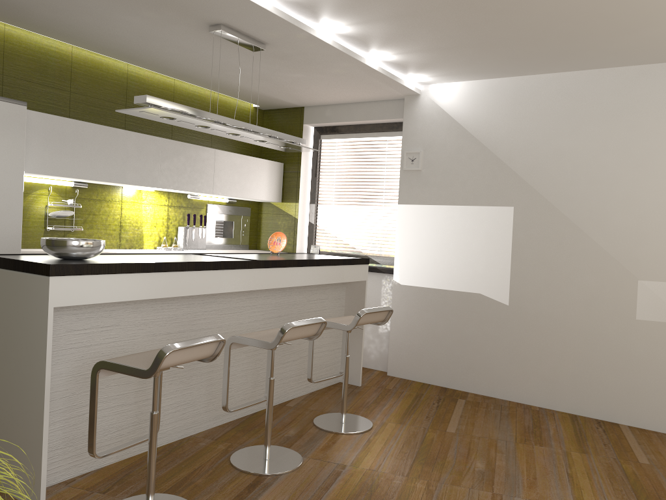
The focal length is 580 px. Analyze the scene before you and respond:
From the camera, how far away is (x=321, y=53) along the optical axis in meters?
4.29

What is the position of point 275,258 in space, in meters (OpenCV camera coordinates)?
(-0.43, 0.06, 4.29)

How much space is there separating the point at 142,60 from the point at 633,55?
3.80 m

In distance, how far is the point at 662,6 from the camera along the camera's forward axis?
3.31 meters

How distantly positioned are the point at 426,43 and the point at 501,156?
51.0 inches

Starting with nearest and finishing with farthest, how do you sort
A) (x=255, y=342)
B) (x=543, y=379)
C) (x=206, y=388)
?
(x=255, y=342), (x=206, y=388), (x=543, y=379)

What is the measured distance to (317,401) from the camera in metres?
4.58

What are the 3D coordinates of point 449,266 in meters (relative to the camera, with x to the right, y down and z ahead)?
(1.05, 0.15, 5.21)

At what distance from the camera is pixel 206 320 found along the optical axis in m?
3.74

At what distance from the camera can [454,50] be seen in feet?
14.1

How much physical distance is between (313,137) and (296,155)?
28 cm

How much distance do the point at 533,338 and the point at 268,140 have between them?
2.71 m

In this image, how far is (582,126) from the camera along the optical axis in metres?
4.61

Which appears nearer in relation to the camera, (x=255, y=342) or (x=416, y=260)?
(x=255, y=342)

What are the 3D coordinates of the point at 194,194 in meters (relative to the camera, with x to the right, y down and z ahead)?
(-1.35, -0.53, 5.61)

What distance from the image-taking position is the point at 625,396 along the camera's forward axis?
14.6 ft

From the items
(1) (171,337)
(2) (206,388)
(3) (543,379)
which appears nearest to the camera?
(1) (171,337)

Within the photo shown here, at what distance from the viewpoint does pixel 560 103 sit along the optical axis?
15.4 feet

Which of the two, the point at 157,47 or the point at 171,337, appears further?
the point at 157,47

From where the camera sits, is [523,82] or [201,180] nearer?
[523,82]

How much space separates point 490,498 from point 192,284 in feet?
6.58

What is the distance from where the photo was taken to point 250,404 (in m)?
3.45

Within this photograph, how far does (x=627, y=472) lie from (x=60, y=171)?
14.0ft
